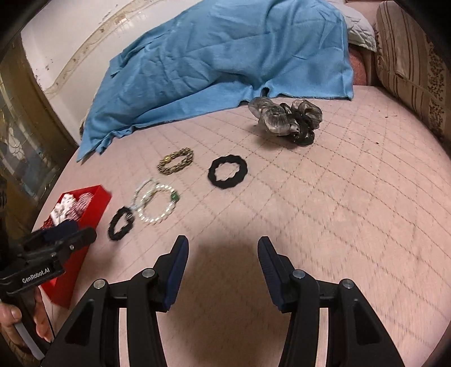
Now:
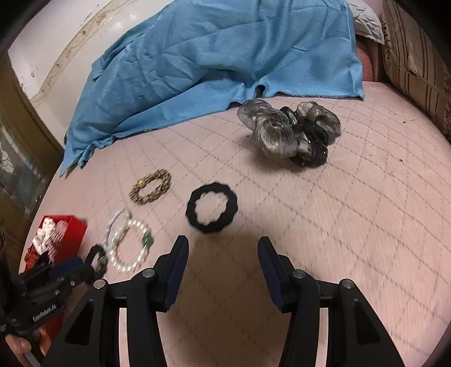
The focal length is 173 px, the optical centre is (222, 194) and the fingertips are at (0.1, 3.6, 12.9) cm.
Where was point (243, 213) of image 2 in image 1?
[252, 174]
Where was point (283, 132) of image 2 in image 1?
[280, 118]
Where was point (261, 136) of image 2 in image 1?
[264, 120]
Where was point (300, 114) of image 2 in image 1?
[293, 107]
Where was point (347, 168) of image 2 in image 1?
[329, 146]
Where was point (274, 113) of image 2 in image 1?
[274, 106]
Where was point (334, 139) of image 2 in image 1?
[318, 124]
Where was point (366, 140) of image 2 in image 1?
[347, 129]
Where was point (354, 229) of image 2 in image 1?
[334, 184]
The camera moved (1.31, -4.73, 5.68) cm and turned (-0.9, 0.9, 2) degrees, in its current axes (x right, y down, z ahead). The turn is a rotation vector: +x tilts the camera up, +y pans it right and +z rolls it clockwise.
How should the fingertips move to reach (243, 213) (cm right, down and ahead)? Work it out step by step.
Same point in image 1: (252, 174)
Lens distortion: small
With the camera's turn undone = (252, 174) rotated by (0.9, -0.9, -2) degrees = (249, 170)
Parallax in y = 170 - 213 = -43 px
Pixels from centre = 170 - 194 = -24 px
Depth = (focal length · move down - pixels from centre · move ahead) / parallax = (173 · (-4.73) - (-24) · 5.68) / (-43) = (-818.29 - (-136.32)) / (-43) = -681.97 / (-43) = 15.9 cm
Right of the camera = (x - centre x) · depth / focal length = (243 - 222) · 15.9 / 173 = 1.9 cm
Down from the camera = (y - centre y) · depth / focal length = (213 - 194) · 15.9 / 173 = 1.7 cm
Offset = (right, down, depth) - fingertips = (1.9, 1.7, 15.9) - (0.1, 3.6, 12.9) = (1.8, -1.9, 3.0) cm
Is that point where the fingertips would close? no
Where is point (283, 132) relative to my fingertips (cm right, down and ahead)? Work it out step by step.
Same point in image 1: (280, 118)
Lens distortion: too large to triangulate
Estimated depth ≈ 13.7 cm
Right of the camera ≈ 5.3 cm
Down from the camera ≈ -5.4 cm
Offset = (right, down, depth) - fingertips = (5.3, -5.4, 13.7) - (0.1, 3.6, 12.9) = (5.2, -9.0, 0.8) cm
Is that point where the fingertips would close? no
